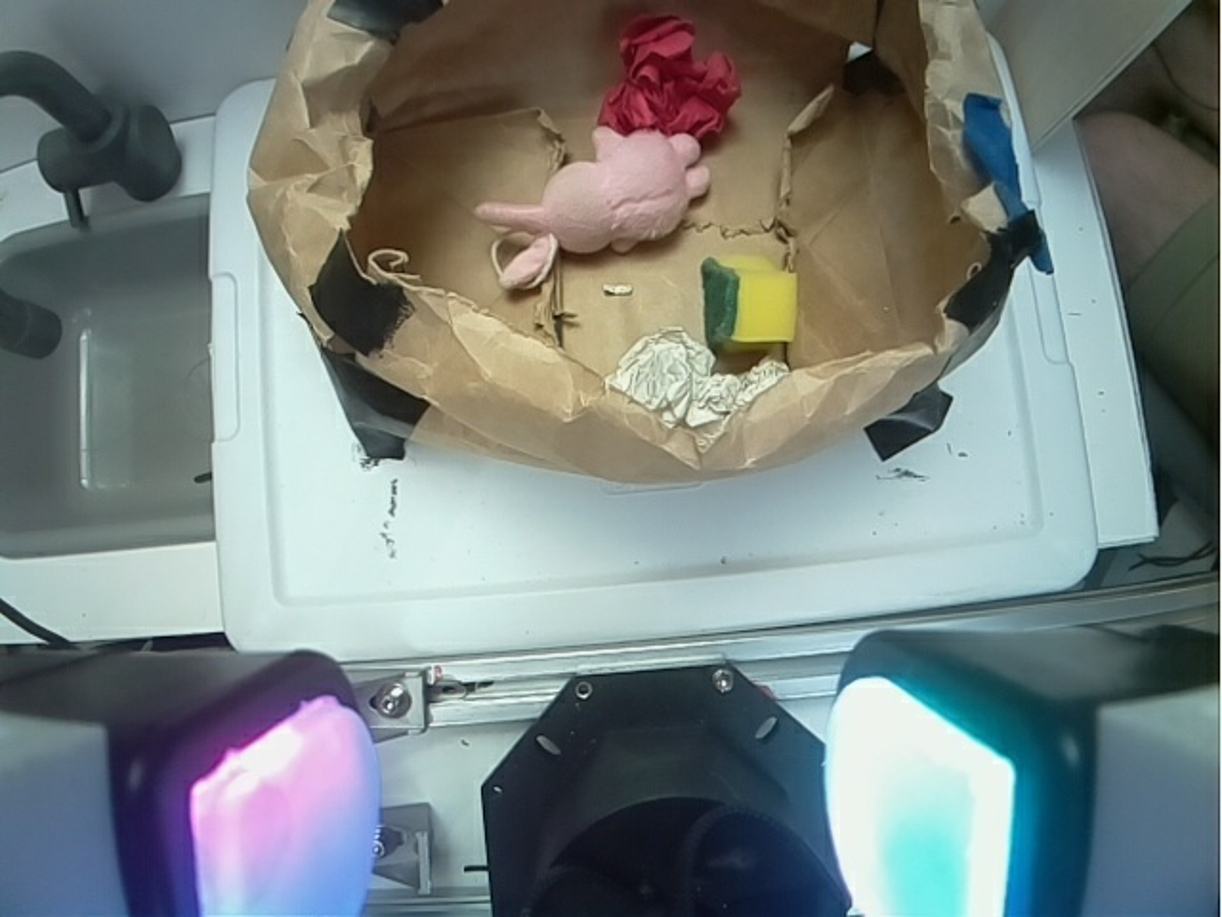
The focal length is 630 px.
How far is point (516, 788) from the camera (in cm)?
25.6
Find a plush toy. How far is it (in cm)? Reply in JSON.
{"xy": [625, 199], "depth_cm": 26.2}
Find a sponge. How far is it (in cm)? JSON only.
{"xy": [749, 295], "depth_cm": 23.3}
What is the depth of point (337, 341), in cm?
18.5
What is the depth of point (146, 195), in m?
0.305
